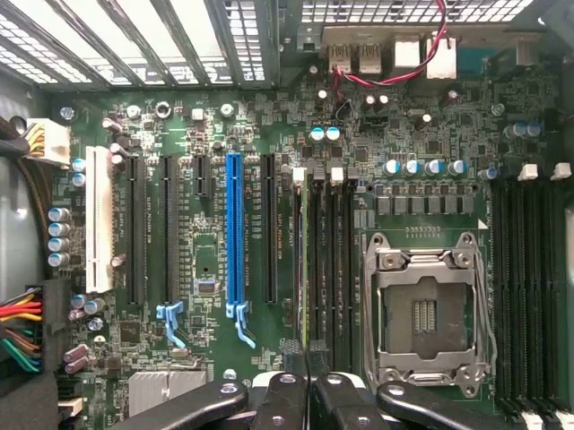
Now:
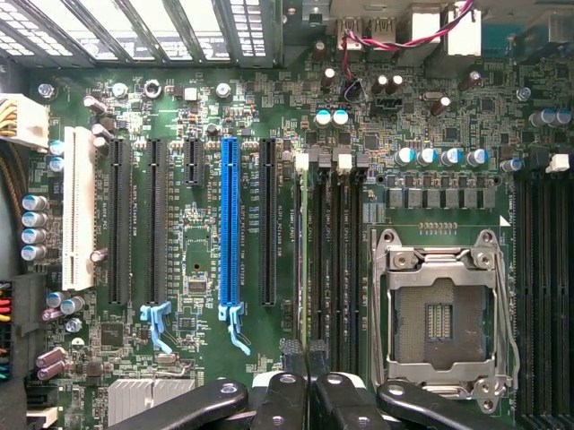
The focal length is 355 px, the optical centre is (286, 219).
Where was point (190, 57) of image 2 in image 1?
[196, 81]
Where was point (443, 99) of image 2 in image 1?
[425, 116]
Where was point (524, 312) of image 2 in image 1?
[500, 306]
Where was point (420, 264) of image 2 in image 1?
[406, 264]
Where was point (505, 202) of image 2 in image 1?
[483, 207]
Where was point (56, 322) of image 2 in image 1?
[80, 321]
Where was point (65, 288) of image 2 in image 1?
[88, 290]
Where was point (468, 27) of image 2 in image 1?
[444, 53]
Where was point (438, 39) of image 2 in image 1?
[418, 64]
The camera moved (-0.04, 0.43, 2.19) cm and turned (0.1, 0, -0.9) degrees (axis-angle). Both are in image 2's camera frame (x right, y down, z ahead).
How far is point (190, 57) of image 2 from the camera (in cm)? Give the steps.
Same point in image 1: (196, 81)
Lens distortion: small
Corrected for the turn = (196, 81) rotated by (-0.1, 0, 0.9) degrees = (198, 80)
Disparity in y = 80 − 57 = 23 px
Pixels from centre = 80 − 219 = -139 px
Depth = (focal length × move down − pixels from centre × move ahead) ÷ disparity = (355 × 0.43 − (-139) × 2.19) ÷ 23 = (152.65 − (-304.41)) ÷ 23 = 457.06 ÷ 23 = 19.9 cm
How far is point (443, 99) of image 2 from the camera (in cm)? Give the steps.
Same point in image 1: (425, 116)
Lens distortion: small
Corrected for the turn = (425, 116) rotated by (-0.1, 0, 0.9) degrees = (427, 119)
Disparity in y = 119 − 99 = 20 px
Pixels from centre = 119 − 219 = -100 px
Depth = (focal length × move down − pixels from centre × move ahead) ÷ disparity = (355 × 0.43 − (-100) × 2.19) ÷ 20 = (152.65 − (-219)) ÷ 20 = 371.65 ÷ 20 = 18.6 cm
